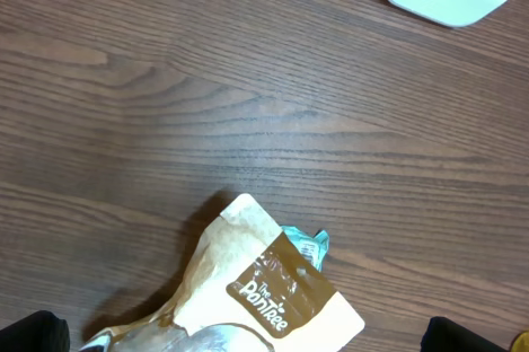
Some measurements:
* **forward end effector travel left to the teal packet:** 21.0 cm
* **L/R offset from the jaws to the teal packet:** 6.5 cm right
